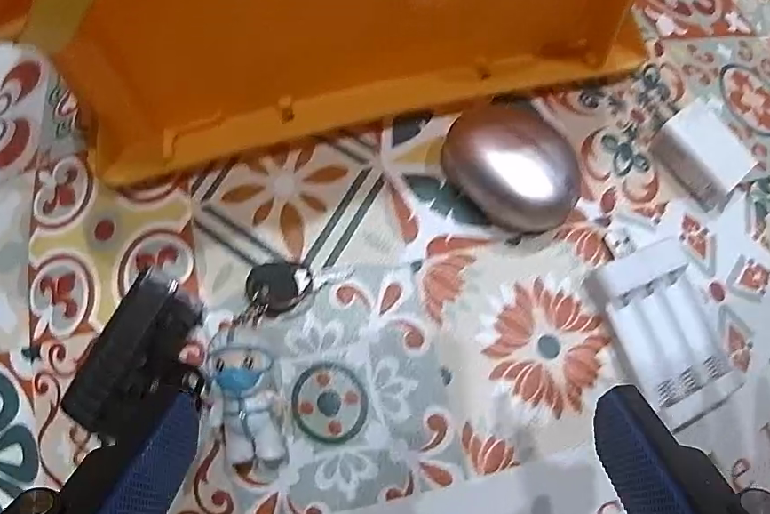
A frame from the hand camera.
Query: If you swept your eyes up from the bottom edge of the picture, which of the key @ column 273, row 287 or the white adapter would you come to first?
Result: The key
Query: Suppose a haze effect is added that grows stronger toward the top of the picture; which of the white adapter or the key @ column 273, row 287 looks hazier?
Result: The white adapter
Query: If the white adapter were pushed directly toward the centre of the photo, which way would it move in the image, right or left?
Result: Left
Query: Rotate the picture 90 degrees clockwise. Does the key @ column 273, row 287 end up above or below the white adapter?
Result: Above
Query: If the white battery charger were nudged slightly to the left in the image, would the gap between it and the key @ column 273, row 287 in the photo shrink?
Result: Yes
